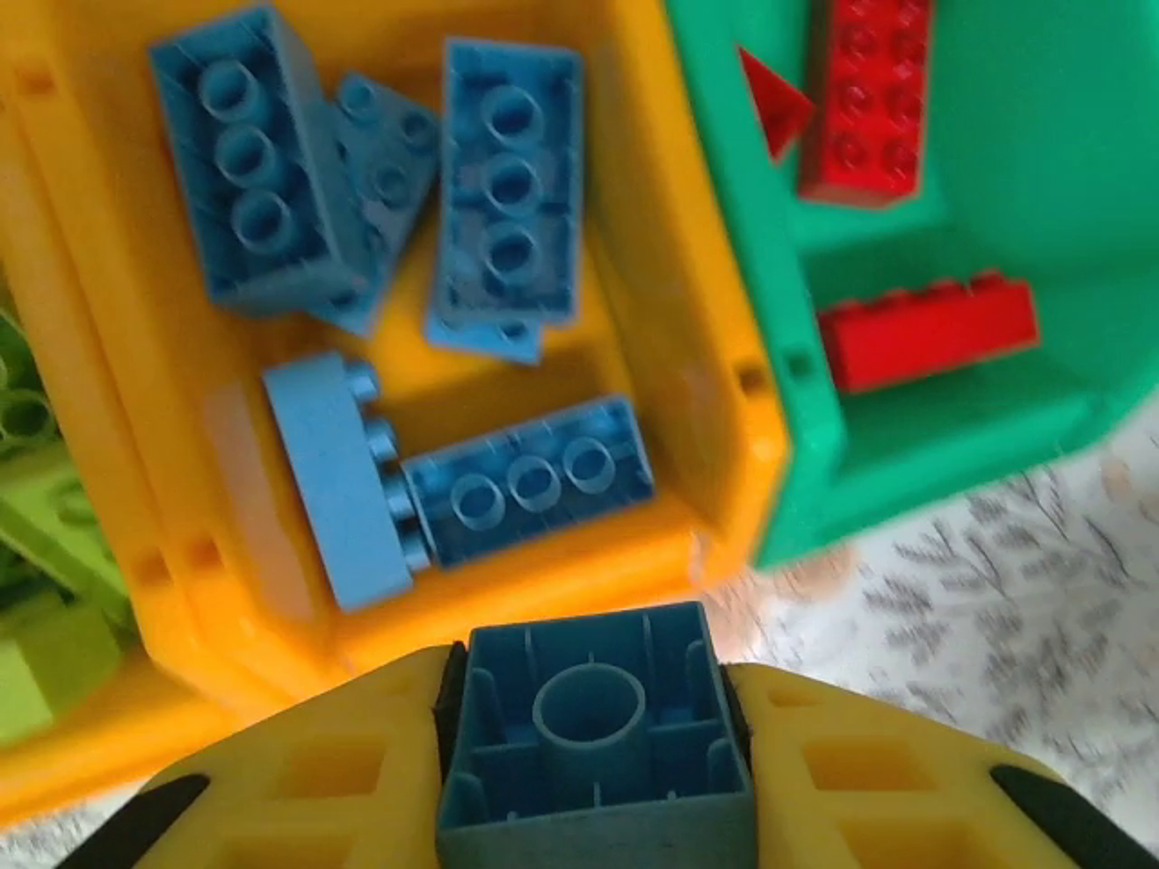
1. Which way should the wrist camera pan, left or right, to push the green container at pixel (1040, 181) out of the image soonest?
Left
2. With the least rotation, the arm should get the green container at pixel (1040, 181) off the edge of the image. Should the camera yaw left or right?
Left
